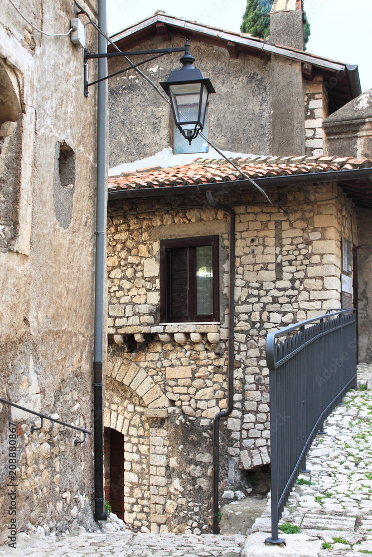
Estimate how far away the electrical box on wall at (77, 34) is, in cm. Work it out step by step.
Edge pixels: (77, 18), (78, 47)
True span ≈ 25.3 cm
Apparent span = sqrt((78 - 77)^2 + (47 - 18)^2) = 29 px
Focal length ≈ 580 px
Distance from the camera = focal length * true span / apparent span = 580 * 25.3 / 29 = 506.0 cm
